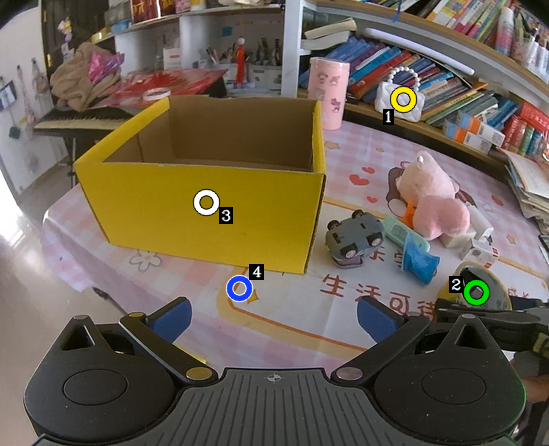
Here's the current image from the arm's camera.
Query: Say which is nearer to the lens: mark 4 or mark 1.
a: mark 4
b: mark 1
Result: a: mark 4
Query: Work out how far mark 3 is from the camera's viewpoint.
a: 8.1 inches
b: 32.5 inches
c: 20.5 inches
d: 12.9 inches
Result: a: 8.1 inches
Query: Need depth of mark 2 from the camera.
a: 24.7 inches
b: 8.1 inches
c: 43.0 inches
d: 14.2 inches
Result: b: 8.1 inches
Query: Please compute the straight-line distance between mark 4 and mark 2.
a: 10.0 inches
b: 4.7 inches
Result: a: 10.0 inches
